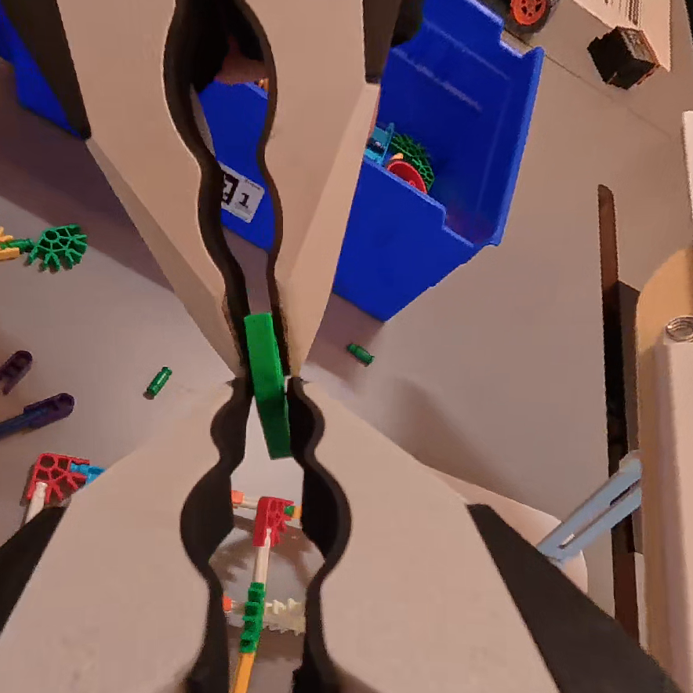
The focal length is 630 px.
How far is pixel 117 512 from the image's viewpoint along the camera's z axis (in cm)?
8.6

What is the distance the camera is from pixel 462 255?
370 mm

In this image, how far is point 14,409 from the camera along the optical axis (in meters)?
0.287

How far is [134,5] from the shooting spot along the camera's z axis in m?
0.135

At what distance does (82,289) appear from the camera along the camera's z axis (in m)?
0.339

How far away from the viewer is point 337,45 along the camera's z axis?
137 mm

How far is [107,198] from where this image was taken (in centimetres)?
37.9
